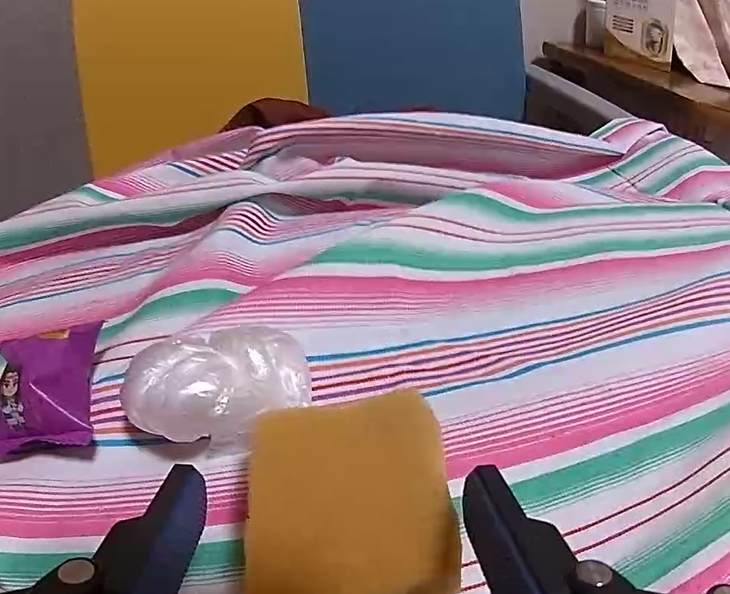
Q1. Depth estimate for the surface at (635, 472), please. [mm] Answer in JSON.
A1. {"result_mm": 156}

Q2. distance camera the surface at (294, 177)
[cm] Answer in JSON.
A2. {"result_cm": 31.9}

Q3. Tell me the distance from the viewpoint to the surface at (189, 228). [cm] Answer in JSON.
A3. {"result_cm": 29.8}

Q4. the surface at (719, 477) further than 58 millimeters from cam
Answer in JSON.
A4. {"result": true}

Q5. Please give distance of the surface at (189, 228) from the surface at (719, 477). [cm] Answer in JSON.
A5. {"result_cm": 30.9}

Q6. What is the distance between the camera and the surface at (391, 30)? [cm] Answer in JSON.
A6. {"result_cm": 71.6}

